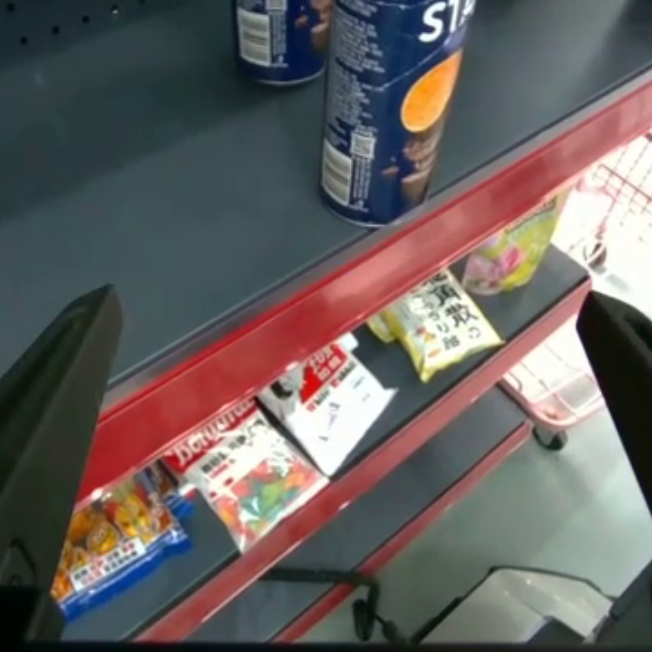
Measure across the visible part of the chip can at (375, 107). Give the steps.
True span ≈ 6.4 cm
Endpoints: (326, 103), (447, 115)
Span in the image = √((447 − 326)² + (115 − 103)²) = 122 px
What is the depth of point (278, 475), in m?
0.672
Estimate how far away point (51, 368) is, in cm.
9.7
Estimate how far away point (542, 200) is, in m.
0.411
